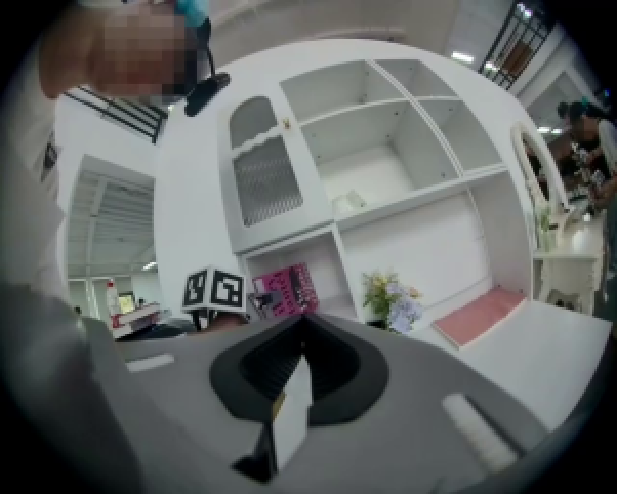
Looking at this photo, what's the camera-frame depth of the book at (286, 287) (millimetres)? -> 385 millimeters
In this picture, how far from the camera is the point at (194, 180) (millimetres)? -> 704 millimeters
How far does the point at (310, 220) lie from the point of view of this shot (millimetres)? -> 343 millimeters
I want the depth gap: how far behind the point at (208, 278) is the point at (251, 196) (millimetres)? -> 218 millimeters
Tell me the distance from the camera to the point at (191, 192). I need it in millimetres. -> 703 millimeters
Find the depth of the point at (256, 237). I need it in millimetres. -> 374 millimeters
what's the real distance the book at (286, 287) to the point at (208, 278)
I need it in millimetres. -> 237 millimeters
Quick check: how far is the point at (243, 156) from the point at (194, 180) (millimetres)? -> 571 millimeters
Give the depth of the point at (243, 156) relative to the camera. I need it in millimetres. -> 405 millimeters
